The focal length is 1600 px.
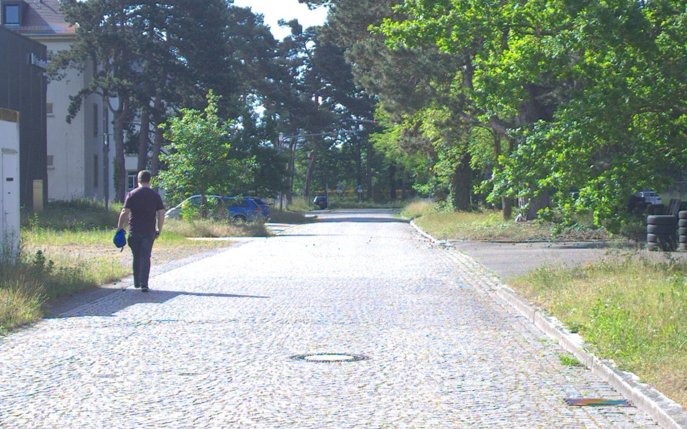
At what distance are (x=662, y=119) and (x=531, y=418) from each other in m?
18.4

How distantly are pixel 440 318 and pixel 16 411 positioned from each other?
8.92 metres

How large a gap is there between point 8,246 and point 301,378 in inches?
493

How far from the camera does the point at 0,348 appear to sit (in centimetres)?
1573

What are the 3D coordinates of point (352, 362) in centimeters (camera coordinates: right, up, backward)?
(8, -134, -1454)

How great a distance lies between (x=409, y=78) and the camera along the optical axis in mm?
44783

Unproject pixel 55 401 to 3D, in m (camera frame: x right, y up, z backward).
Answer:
(-2.17, -1.40, -12.08)

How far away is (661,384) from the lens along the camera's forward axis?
12.1m

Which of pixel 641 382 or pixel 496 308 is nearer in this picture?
pixel 641 382

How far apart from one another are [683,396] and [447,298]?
11934 mm

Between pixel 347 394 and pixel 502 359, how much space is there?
10.5 ft

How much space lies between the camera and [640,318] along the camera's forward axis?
15.6 meters

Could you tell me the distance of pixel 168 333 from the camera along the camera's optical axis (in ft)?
56.7

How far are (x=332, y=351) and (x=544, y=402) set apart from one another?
4.10 metres

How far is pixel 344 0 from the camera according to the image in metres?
51.0

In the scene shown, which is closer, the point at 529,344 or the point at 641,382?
the point at 641,382

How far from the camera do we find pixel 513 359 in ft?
49.1

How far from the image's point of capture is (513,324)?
63.1 ft

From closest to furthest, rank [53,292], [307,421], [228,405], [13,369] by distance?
[307,421] → [228,405] → [13,369] → [53,292]

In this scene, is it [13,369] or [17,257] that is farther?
[17,257]

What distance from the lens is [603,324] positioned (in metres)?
16.0

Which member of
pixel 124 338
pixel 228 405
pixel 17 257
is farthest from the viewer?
pixel 17 257

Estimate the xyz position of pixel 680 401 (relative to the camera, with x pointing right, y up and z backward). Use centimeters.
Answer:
(235, -129, -1116)
